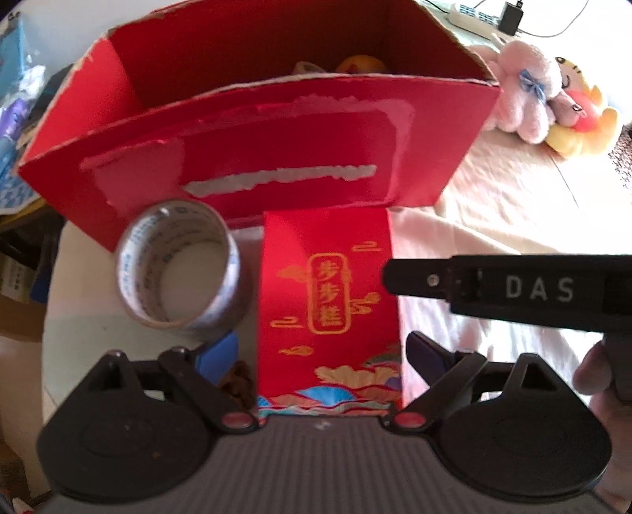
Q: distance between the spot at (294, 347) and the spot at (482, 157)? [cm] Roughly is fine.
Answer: 26 cm
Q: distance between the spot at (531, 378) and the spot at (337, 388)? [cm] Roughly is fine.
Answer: 10 cm
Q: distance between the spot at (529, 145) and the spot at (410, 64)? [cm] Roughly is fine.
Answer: 19 cm
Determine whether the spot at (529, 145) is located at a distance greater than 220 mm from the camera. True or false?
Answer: true
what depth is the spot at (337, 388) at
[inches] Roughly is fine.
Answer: 6 in
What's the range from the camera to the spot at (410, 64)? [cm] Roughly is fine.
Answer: 21 cm
